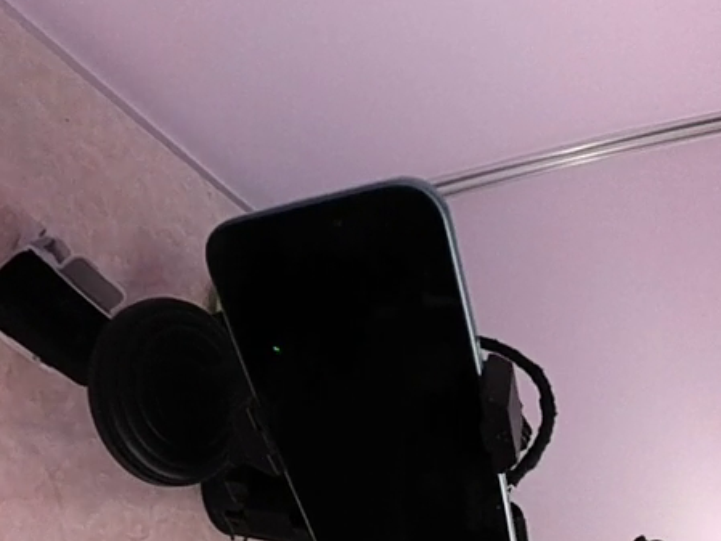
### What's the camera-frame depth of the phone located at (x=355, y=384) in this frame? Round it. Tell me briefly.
Somewhere near 16 cm.

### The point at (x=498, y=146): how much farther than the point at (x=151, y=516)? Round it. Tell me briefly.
Roughly 41 cm farther from the camera.

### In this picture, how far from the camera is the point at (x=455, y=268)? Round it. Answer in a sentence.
The camera is 14 cm from the point at (x=455, y=268).

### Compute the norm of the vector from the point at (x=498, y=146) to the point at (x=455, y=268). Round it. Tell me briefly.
Roughly 82 cm in a straight line.

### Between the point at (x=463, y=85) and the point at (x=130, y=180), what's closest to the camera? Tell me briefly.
Should be the point at (x=130, y=180).

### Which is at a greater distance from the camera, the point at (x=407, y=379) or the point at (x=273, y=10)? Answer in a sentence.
The farther one is the point at (x=273, y=10).

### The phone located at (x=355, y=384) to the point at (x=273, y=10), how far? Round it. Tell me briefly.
approx 54 cm

